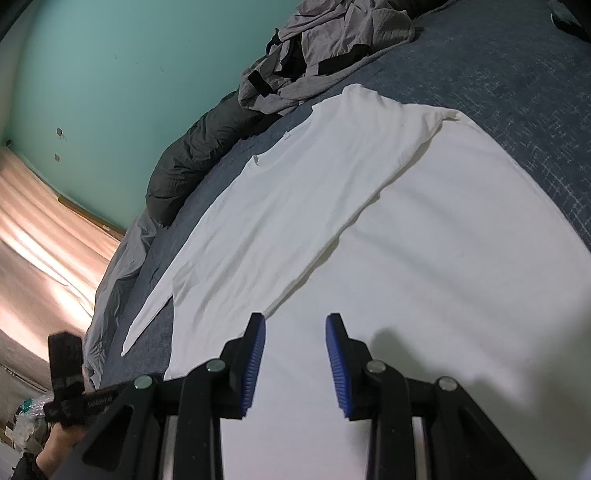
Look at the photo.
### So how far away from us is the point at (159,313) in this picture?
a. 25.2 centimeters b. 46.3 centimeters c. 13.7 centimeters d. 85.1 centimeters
b

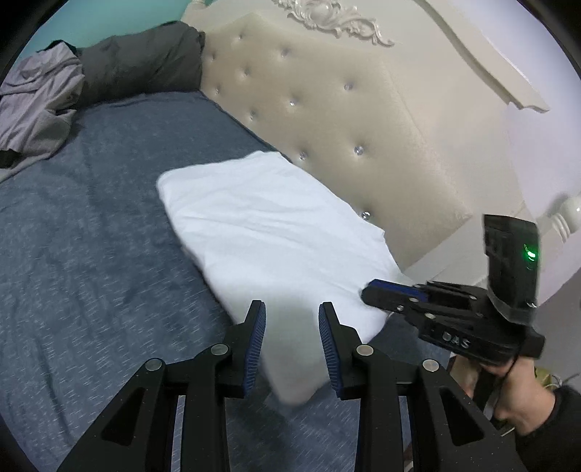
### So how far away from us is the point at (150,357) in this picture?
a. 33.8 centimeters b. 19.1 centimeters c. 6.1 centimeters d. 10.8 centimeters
b

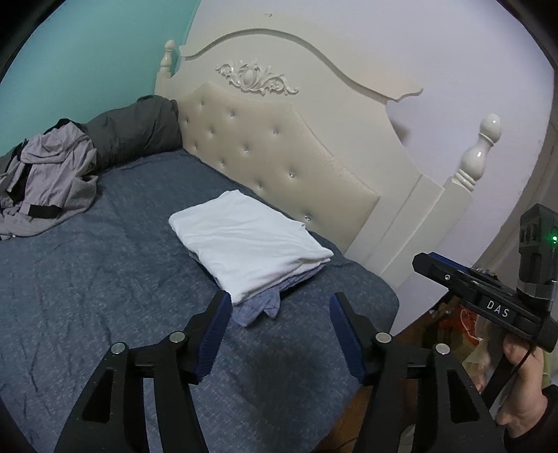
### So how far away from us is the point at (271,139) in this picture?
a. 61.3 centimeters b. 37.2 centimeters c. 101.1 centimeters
a

